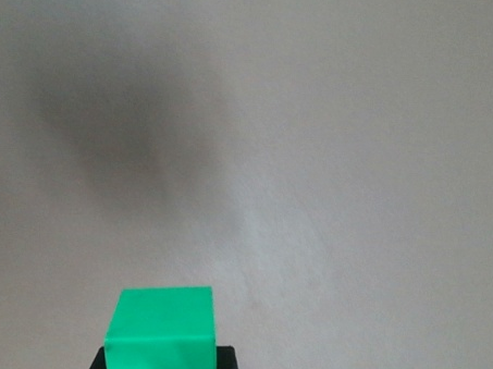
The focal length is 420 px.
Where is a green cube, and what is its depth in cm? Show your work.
Position in the image: (161, 335)
Edges: (106, 360), (216, 356)
Span in the image = √((216 - 106)² + (360 - 356)²) = 110 px
True span ≈ 3.4 cm
Distance from the camera = focal length × true span / span in the image = 420 × 3.4 / 110 = 13.0 cm
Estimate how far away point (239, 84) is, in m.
0.294
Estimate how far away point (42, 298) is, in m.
0.319
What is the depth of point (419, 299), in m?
0.315
